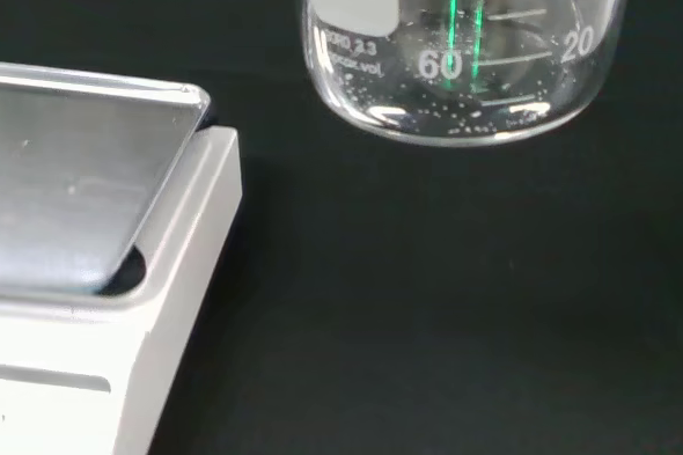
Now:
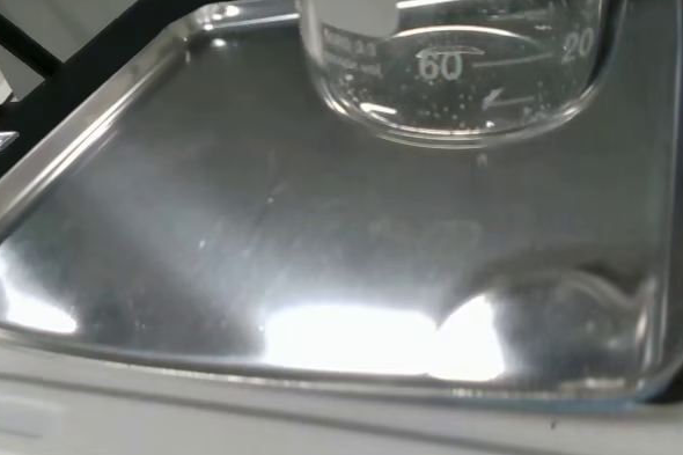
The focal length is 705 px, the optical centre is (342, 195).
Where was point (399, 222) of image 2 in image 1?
[21, 216]
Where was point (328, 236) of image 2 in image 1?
out of view
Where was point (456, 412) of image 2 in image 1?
[30, 301]
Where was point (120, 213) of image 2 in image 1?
out of view
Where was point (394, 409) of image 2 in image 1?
[0, 300]
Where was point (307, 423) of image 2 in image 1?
out of view
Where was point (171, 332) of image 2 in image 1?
out of view
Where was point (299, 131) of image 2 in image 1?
out of view
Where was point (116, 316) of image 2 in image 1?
out of view
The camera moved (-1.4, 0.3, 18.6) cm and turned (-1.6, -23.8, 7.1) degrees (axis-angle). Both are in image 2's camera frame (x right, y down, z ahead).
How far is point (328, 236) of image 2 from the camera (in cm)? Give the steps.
Same point in image 1: out of view, so can't triangulate
Estimated depth ≈ 16.2 cm
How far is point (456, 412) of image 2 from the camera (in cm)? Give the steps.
Same point in image 1: (30, 301)
Lens distortion: small
With the camera's turn undone = (30, 301) rotated by (1.6, 23.8, -7.1) degrees = (354, 290)
Parallax in y = 290 - 412 = -122 px
Pixels from centre = 290 - 195 = 95 px
Depth = (focal length · move down - pixels from centre · move ahead) / parallax = (705 · 0.3 - 95 · 18.6) / (-122) = (211.5 - 1767) / (-122) = -1555.5 / (-122) = 12.8 cm
